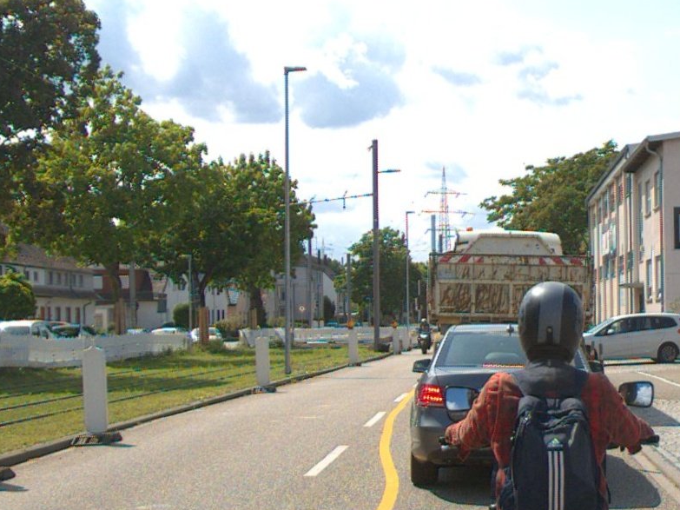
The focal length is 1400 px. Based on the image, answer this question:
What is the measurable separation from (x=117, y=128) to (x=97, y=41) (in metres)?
18.7

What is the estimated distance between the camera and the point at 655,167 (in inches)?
2010

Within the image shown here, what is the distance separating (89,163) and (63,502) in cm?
4536

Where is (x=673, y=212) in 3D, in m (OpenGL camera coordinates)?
(11.75, 1.48, -48.68)

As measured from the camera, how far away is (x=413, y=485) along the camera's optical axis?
13106mm

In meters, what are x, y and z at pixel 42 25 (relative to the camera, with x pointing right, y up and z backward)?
(-8.19, 6.06, -40.96)

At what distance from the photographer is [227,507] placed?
11853mm

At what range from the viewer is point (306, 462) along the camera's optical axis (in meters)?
15.1

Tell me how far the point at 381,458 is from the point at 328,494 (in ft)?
9.98

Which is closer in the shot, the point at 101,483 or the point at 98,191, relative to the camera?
the point at 101,483

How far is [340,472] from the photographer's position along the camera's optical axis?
14.3 meters

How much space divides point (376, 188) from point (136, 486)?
57199mm

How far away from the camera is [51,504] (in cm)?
1273

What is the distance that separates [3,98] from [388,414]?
74.9 feet

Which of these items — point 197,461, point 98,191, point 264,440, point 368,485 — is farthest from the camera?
point 98,191

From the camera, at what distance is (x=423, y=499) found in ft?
39.8

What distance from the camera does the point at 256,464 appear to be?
1528 centimetres

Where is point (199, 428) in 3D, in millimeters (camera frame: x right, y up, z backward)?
(-2010, -2395, -20639)

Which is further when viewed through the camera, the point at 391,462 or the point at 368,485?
the point at 391,462

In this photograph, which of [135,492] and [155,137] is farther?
[155,137]

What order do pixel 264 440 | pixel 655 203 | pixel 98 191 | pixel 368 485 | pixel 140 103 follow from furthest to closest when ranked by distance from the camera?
pixel 140 103, pixel 98 191, pixel 655 203, pixel 264 440, pixel 368 485

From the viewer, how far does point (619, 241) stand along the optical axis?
217 feet

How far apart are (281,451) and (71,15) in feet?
100
